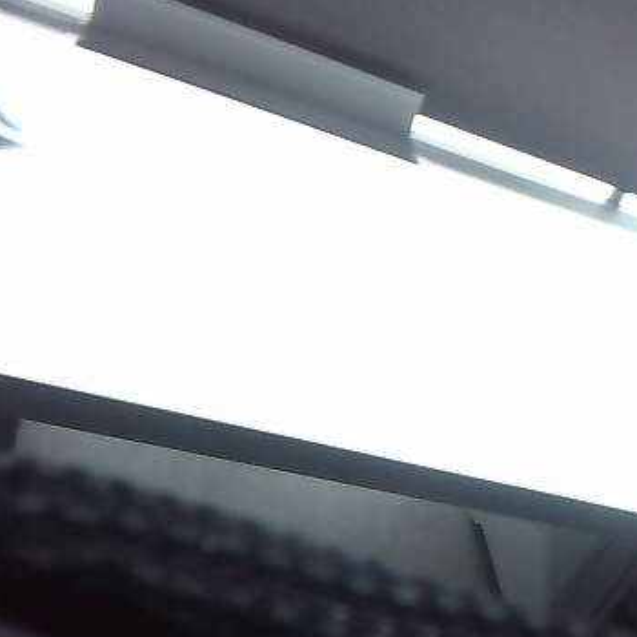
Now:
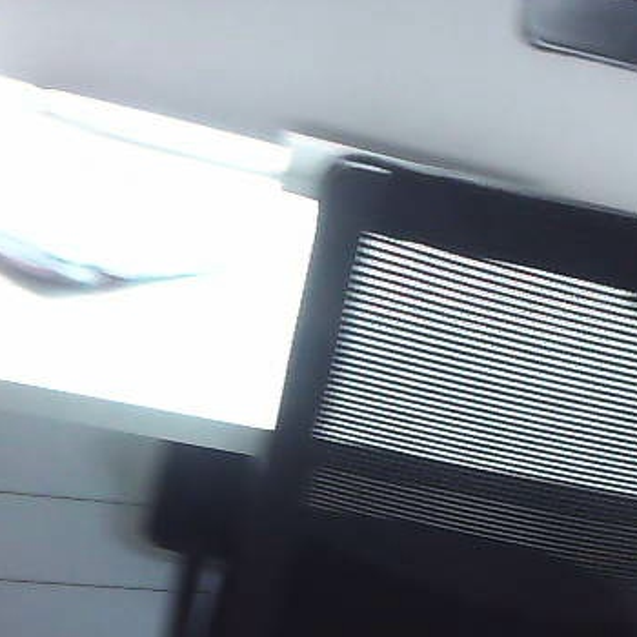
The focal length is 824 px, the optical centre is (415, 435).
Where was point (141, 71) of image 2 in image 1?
out of view
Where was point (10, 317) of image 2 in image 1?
out of view
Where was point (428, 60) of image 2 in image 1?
out of view
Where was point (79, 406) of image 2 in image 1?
out of view
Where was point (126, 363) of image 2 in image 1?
out of view
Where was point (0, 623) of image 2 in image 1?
out of view
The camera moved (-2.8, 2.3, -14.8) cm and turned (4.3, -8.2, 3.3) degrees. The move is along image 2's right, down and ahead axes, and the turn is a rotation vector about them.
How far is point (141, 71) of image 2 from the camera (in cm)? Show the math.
Same point in image 1: out of view, so can't triangulate
Depth ≈ 113.8 cm
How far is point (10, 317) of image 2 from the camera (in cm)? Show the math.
Same point in image 1: out of view, so can't triangulate
Depth ≈ 64.6 cm
